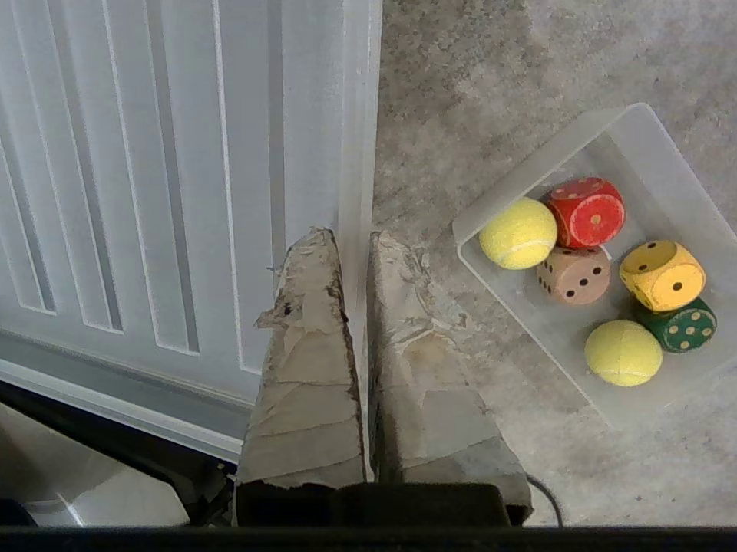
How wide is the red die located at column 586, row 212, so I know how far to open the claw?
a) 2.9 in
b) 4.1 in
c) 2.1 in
c) 2.1 in
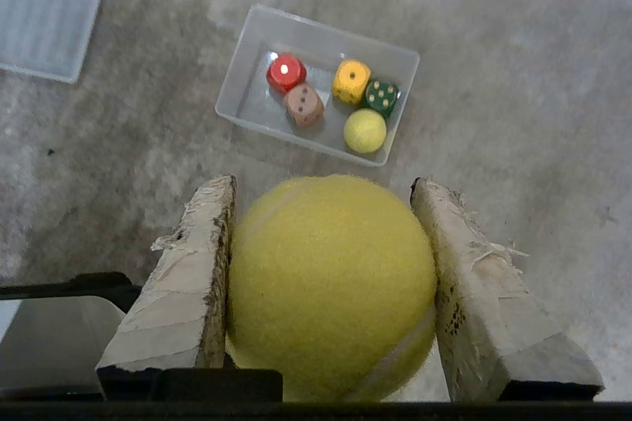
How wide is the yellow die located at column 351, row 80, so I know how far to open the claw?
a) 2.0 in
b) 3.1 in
a) 2.0 in
